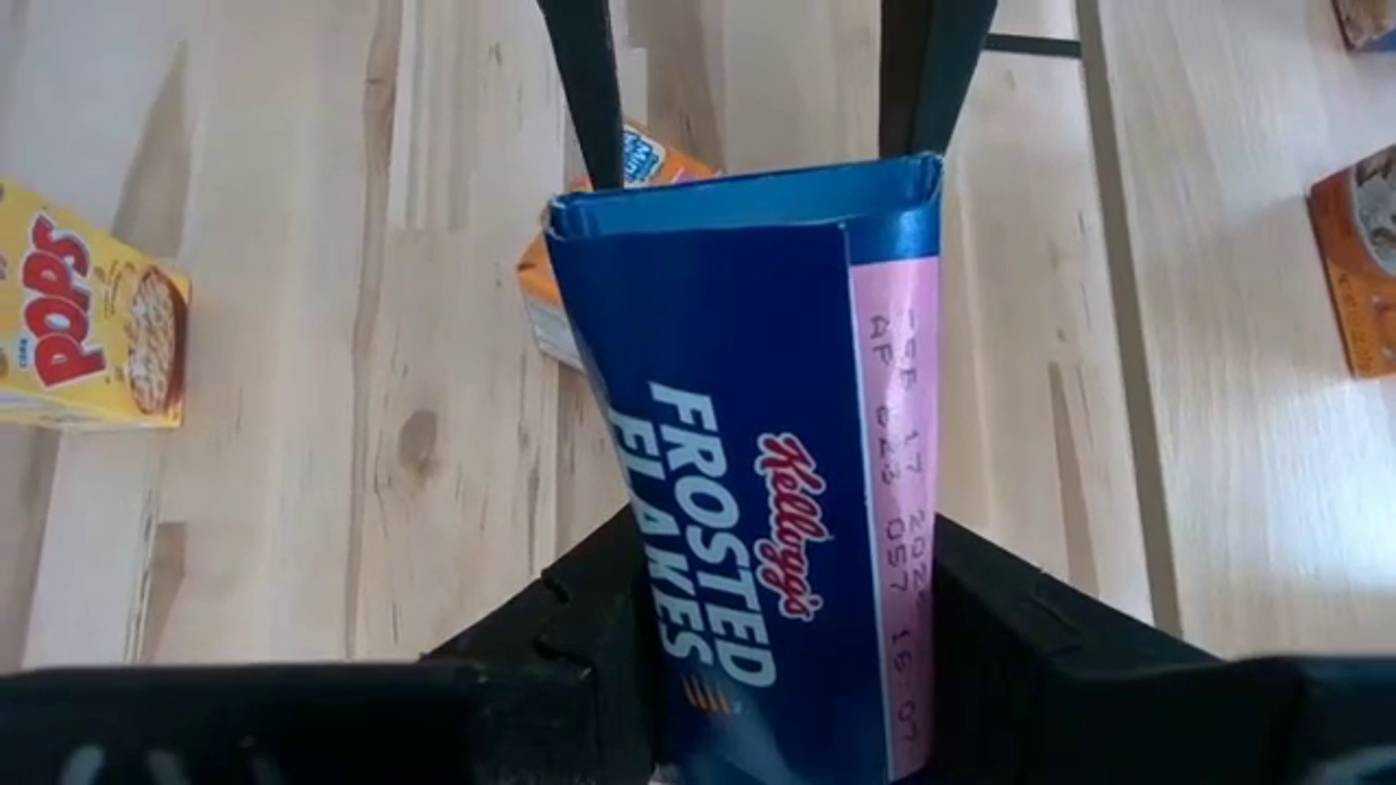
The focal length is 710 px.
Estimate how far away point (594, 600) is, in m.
0.07
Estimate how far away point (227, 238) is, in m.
0.34
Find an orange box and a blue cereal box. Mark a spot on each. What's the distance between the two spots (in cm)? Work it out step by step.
Orange box: pixel (1355, 195), depth ≈ 23.9 cm
Blue cereal box: pixel (749, 284), depth ≈ 6.5 cm
Difference across the image ≈ 22.3 cm
Depth difference = 23.9 − 6.5 = 17.4 cm
Distance = √(difference across the image² + depth difference²) = √(22.3² + 17.4²) = 28.3 cm
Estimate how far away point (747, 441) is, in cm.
6.9
